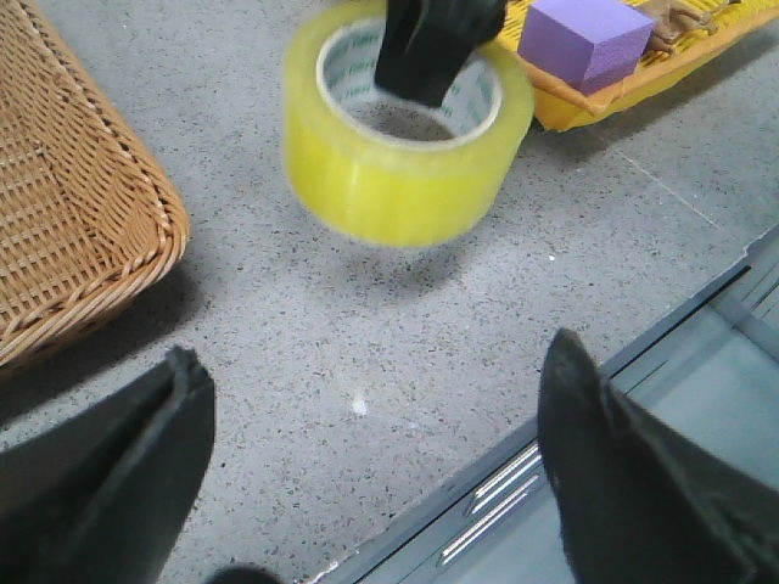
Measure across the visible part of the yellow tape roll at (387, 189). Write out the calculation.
True size ≈ 10.2 cm
Edge pixels: (285, 86), (507, 171)
Size in pixels = √((507 − 285)² + (171 − 86)²) = 238 px
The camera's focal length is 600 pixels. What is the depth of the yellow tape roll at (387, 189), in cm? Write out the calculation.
Distance from the camera = focal length × true size ÷ size in pixels = 600 × 10.2 ÷ 238 = 25.7 cm
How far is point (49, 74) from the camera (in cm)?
35.1
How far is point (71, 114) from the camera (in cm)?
34.2
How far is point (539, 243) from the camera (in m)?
0.369
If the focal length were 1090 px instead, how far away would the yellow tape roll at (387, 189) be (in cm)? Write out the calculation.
Distance from the camera = focal length × true size ÷ size in pixels = 1090 × 10.2 ÷ 238 = 46.7 cm
